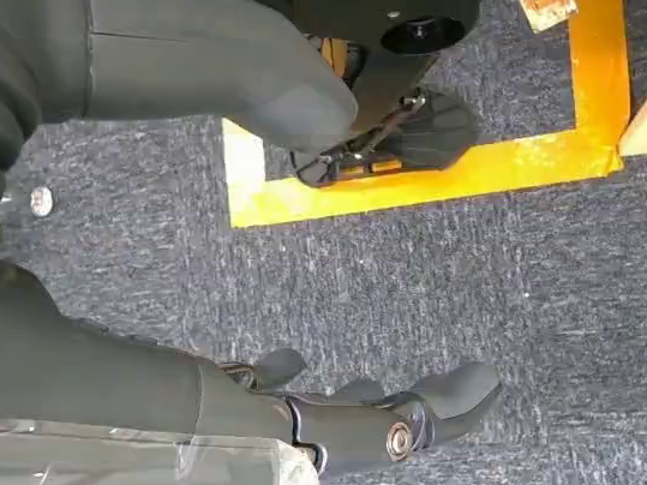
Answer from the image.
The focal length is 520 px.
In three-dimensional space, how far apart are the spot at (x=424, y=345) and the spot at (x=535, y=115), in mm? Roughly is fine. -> 312 millimetres
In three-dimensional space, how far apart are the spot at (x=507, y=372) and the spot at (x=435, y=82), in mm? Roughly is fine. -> 373 millimetres
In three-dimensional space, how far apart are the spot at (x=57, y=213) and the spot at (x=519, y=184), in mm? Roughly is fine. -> 685 millimetres
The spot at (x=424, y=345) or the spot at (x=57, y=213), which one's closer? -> the spot at (x=424, y=345)
